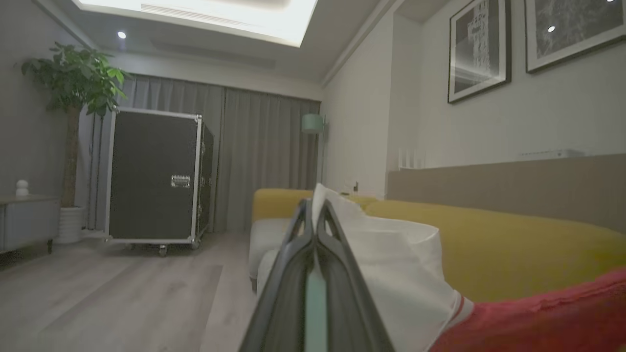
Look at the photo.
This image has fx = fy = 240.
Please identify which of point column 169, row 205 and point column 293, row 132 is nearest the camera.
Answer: Point column 169, row 205.
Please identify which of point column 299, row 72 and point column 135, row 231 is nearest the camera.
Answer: Point column 135, row 231.
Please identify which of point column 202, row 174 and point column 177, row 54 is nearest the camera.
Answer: Point column 202, row 174.
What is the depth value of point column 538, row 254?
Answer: 0.58m.
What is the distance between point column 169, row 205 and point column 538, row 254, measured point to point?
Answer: 2.38m.
